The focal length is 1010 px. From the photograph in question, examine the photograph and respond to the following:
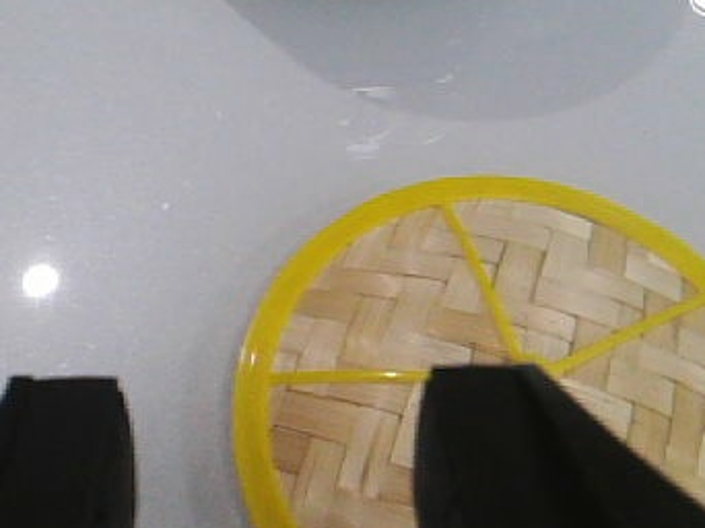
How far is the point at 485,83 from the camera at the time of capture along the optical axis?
522 millimetres

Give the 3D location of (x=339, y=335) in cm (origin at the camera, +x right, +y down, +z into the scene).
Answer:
(-0.6, 2.9, 41.7)

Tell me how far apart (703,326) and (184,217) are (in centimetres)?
22.7

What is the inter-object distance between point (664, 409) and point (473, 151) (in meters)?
0.156

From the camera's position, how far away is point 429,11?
546 mm

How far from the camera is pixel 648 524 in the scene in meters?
0.086

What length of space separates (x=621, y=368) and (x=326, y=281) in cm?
12.1

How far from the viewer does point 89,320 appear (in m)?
0.439

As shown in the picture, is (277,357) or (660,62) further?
(660,62)

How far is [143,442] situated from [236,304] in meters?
0.073

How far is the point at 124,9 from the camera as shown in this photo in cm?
53.4

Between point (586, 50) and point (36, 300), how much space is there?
1.004 feet

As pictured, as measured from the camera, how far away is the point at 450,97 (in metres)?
0.515

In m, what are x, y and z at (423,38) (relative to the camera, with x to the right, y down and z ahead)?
(0.038, -0.119, 0.535)

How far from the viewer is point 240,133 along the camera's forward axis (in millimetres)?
496

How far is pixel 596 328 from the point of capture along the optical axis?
16.42 inches

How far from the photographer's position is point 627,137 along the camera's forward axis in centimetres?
50.9

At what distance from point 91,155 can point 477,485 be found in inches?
16.34

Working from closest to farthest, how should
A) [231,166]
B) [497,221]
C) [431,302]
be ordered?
[431,302], [497,221], [231,166]

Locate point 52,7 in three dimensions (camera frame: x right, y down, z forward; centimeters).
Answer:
(-16.3, -13.9, 53.1)

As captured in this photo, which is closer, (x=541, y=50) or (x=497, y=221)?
(x=497, y=221)

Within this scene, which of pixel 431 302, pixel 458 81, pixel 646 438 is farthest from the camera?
pixel 458 81

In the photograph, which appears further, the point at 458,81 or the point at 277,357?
the point at 458,81
